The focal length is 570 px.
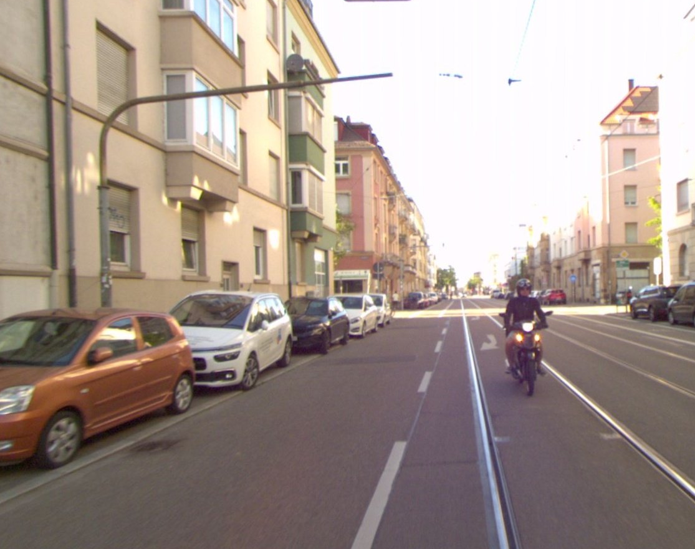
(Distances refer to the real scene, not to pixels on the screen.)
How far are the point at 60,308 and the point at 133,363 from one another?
17.2 feet

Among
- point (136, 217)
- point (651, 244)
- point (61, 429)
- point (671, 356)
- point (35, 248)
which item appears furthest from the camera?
point (651, 244)

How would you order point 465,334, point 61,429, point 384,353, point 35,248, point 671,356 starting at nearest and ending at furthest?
point 61,429 → point 35,248 → point 671,356 → point 384,353 → point 465,334

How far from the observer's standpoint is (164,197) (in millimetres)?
15770

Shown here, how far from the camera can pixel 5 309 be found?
10.7 m

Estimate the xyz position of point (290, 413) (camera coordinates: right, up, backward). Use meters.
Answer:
(-0.74, -2.06, -8.64)

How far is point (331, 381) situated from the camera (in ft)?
37.6

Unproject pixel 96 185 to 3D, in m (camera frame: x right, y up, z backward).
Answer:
(-4.97, 1.81, -13.28)

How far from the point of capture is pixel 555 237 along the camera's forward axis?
67852 mm

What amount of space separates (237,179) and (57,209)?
7.09 metres

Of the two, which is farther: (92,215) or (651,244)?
(651,244)

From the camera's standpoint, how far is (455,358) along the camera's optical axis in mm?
13640

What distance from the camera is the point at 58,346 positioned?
753 cm

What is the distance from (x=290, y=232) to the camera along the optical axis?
2590 centimetres

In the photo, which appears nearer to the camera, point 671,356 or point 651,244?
point 671,356

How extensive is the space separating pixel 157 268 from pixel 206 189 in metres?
2.58

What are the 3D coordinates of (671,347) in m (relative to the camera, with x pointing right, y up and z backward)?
(9.13, -2.03, -14.35)

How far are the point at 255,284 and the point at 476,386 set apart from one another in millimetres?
13284

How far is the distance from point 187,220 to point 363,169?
34662mm

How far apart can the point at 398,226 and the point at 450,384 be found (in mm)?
51686

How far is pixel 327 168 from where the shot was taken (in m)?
33.3

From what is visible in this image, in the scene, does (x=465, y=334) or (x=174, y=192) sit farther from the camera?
(x=465, y=334)

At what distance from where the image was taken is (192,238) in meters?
17.7
